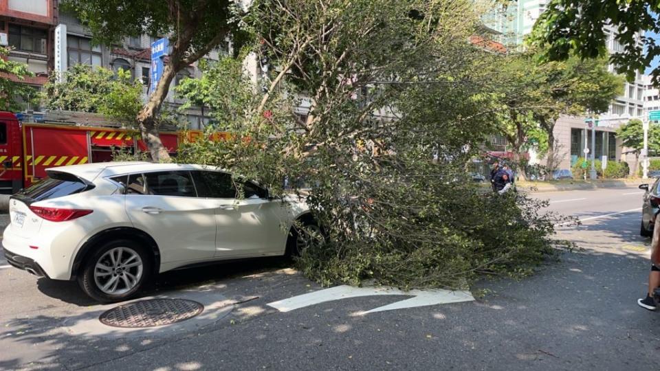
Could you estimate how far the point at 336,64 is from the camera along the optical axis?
259 inches

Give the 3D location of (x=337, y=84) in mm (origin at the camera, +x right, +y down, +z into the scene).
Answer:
(103, -1440, 6820)

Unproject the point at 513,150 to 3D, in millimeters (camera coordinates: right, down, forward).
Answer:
(9787, -1855, 25484)

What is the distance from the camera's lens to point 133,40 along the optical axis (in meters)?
30.2

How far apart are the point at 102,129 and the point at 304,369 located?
40.2 ft

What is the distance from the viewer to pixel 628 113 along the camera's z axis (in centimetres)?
6562

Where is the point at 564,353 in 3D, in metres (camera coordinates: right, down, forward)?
(1.90, 1.36, 3.86)

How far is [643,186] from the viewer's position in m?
11.4

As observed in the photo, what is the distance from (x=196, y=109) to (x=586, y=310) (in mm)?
28593

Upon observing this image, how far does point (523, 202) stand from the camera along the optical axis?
23.9 feet

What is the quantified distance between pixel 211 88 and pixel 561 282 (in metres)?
5.30

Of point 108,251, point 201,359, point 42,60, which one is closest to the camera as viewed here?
point 201,359

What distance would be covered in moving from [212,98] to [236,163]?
3.48ft

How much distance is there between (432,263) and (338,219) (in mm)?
1296

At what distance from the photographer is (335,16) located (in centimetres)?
622

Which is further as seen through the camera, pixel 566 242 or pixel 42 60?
pixel 42 60

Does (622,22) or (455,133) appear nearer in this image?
(455,133)

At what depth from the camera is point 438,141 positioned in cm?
658

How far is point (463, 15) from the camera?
7.50 meters

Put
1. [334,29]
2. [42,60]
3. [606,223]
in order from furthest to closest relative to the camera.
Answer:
1. [42,60]
2. [606,223]
3. [334,29]

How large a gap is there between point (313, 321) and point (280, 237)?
2.13m

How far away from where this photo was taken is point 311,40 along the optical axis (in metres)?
6.60

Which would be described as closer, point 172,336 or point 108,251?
point 172,336
